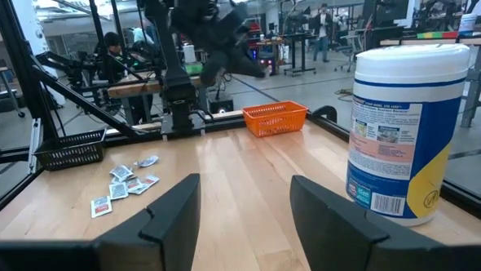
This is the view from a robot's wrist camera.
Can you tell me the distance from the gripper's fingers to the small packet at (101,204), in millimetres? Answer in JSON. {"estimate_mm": 416}
